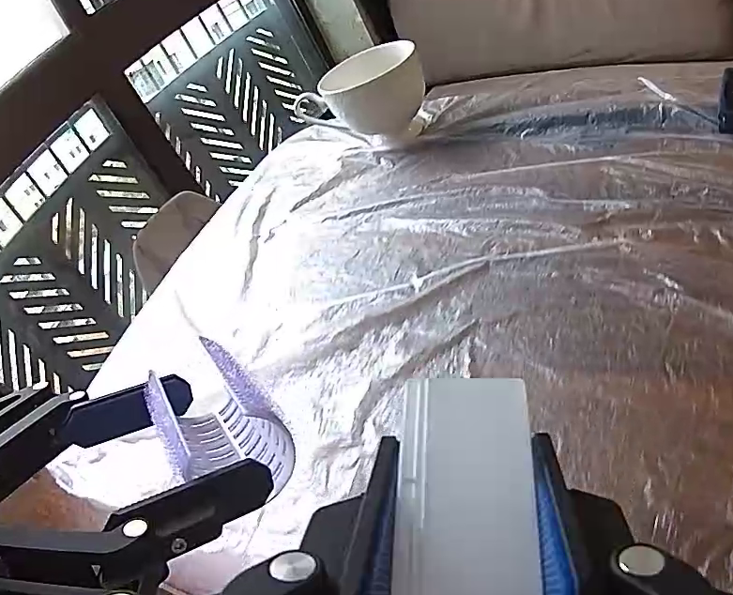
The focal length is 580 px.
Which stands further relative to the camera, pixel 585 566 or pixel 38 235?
pixel 38 235

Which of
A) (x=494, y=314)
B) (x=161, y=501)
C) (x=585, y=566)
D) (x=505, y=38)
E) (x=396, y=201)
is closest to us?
(x=585, y=566)

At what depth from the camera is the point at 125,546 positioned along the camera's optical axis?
0.442 ft

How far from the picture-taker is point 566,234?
30.5 cm

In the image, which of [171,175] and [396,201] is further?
[171,175]

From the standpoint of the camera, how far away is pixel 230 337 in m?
0.382

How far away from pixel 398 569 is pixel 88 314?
1.353 metres

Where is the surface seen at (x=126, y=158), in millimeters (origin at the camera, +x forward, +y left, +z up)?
(1270, 578, 328)

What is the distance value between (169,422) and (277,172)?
38.5cm

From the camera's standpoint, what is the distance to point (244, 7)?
1510mm

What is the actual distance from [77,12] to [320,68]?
0.813 meters

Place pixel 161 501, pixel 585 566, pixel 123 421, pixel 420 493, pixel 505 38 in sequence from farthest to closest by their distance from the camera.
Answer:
pixel 505 38
pixel 123 421
pixel 161 501
pixel 420 493
pixel 585 566

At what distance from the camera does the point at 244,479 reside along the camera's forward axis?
0.563 feet

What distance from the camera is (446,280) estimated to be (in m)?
0.324

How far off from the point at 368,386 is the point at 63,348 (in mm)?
1170

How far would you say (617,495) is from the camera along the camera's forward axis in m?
0.194

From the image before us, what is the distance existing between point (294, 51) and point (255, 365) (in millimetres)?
1533

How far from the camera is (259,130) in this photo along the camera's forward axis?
163.0cm

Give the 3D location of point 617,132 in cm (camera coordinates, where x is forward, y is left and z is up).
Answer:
(35.0, -16.3, 11.2)

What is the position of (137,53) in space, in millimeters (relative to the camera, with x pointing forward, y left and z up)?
(1190, 548, 559)

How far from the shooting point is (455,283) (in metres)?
0.318

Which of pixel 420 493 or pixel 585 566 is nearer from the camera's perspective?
pixel 585 566

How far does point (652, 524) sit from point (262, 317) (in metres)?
0.272
